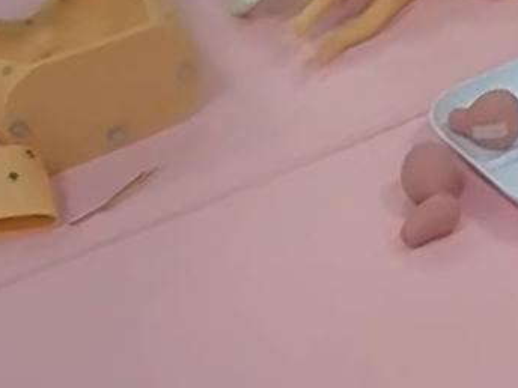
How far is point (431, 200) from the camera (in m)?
0.957
